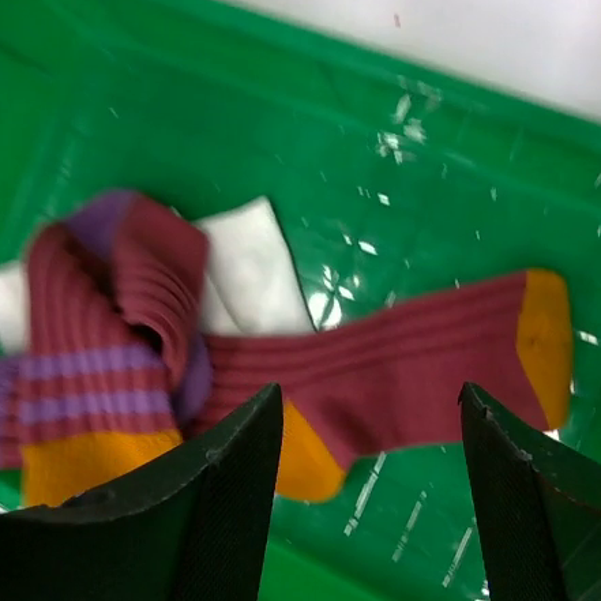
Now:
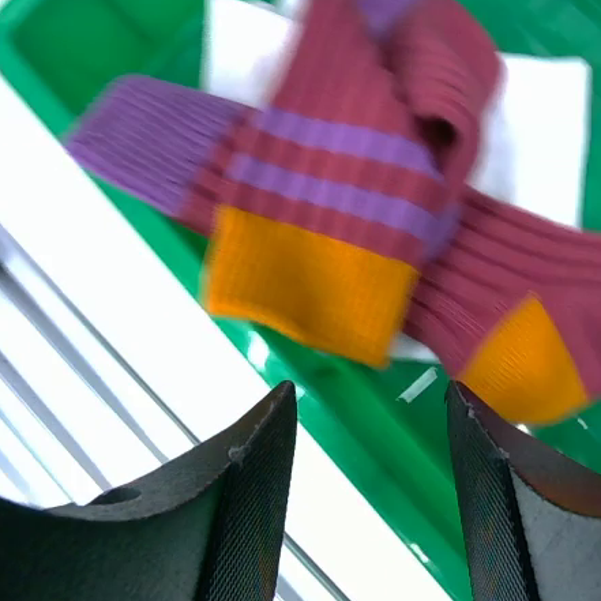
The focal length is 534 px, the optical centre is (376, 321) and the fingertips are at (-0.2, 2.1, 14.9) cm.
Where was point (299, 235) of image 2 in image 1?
[88, 440]
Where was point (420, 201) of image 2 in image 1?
[152, 386]
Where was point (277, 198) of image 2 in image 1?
[62, 421]
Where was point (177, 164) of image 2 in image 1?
out of view
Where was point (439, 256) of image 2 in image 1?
[208, 402]
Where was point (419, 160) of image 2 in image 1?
[139, 358]
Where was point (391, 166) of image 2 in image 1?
[122, 371]
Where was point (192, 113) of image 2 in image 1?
out of view
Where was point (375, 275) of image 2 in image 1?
[151, 448]
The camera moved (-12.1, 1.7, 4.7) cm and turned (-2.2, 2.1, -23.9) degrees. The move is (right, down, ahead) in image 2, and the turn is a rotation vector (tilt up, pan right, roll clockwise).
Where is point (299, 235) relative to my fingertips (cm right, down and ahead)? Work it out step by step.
In image 1: (88, 440)
Lens distortion: small
With the camera's turn undone = (88, 440) rotated by (2.2, -2.1, 23.9) degrees = (44, 289)
Parallax in x = 44 − 299 = -255 px
Pixels from centre = 44 − 376 = -332 px
Depth = (focal length × move right − pixels from centre × move ahead) ÷ parallax = (534 × (-12.1) − (-332) × 4.7) ÷ (-255) = (-6461.4 − (-1560.4)) ÷ (-255) = -4901 ÷ (-255) = 19.2 cm
Right of the camera = (x − centre x) × depth ÷ focal length = (299 − 376) × 19.2 ÷ 534 = -2.8 cm
Down from the camera = (y − centre y) × depth ÷ focal length = (235 − 321) × 19.2 ÷ 534 = -3.1 cm
From the fingertips = (right, down, depth) − fingertips = (-2.8, -3.1, 19.2) − (-0.2, 2.1, 14.9) = (-2.6, -5.2, 4.3) cm
Between the fingers? no
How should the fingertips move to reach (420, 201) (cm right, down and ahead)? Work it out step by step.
In image 1: (152, 386)
Lens distortion: small
With the camera's turn undone = (152, 386) rotated by (2.2, -2.1, 23.9) degrees = (126, 265)
Parallax in x = 126 − 420 = -294 px
Pixels from centre = 126 − 376 = -250 px
Depth = (focal length × move right − pixels from centre × move ahead) ÷ parallax = (534 × (-12.1) − (-250) × 4.7) ÷ (-294) = (-6461.4 − (-1175)) ÷ (-294) = -5286.4 ÷ (-294) = 18.0 cm
Right of the camera = (x − centre x) × depth ÷ focal length = (420 − 376) × 18.0 ÷ 534 = 1.5 cm
Down from the camera = (y − centre y) × depth ÷ focal length = (201 − 321) × 18.0 ÷ 534 = -4.0 cm
From the fingertips = (right, down, depth) − fingertips = (1.5, -4.0, 18.0) − (-0.2, 2.1, 14.9) = (1.7, -6.1, 3.1) cm
Between the fingers? no
